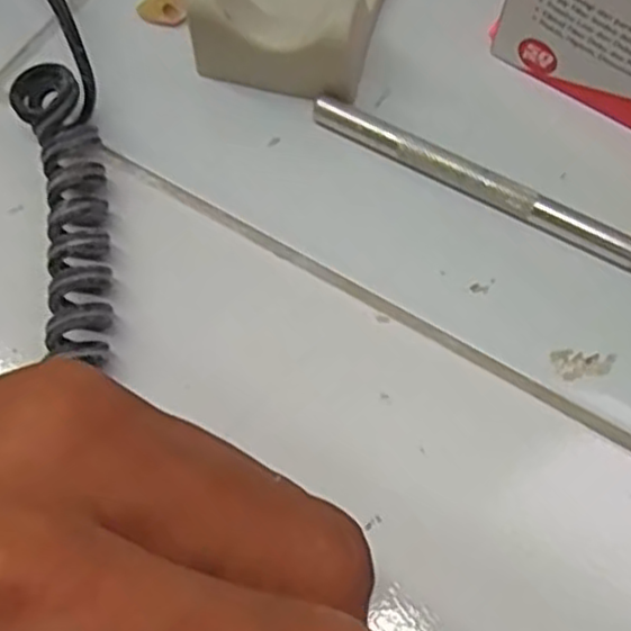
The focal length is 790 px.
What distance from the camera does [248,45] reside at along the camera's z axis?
0.672 feet

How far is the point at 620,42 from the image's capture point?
19.9cm

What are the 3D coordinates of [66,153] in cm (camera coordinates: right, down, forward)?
(-6.2, -4.1, 20.4)

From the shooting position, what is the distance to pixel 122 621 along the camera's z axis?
0.103 meters

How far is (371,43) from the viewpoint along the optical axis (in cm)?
23.7

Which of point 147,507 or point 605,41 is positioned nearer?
point 147,507

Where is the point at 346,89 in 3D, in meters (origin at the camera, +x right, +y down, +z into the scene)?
(0.009, -0.065, 0.224)

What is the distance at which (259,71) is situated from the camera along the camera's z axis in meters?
0.213

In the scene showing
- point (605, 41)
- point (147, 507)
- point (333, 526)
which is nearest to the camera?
point (147, 507)

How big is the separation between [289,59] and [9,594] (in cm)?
15.0

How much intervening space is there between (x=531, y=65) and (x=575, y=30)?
0.023 metres

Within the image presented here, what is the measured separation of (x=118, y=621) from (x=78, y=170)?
13.0 centimetres

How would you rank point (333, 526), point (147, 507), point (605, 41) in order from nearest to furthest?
point (147, 507), point (333, 526), point (605, 41)

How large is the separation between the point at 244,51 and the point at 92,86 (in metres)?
0.044

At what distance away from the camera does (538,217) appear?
0.690 ft

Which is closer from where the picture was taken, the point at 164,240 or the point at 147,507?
the point at 147,507

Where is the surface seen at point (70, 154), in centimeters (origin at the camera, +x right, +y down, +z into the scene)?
(-6.1, -4.1, 20.3)

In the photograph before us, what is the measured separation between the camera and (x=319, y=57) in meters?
0.206

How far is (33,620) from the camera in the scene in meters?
0.100

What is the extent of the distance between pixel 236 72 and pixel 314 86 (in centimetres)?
2.2

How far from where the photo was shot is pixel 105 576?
10.5cm

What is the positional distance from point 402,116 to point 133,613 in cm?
16.5

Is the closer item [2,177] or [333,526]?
[333,526]
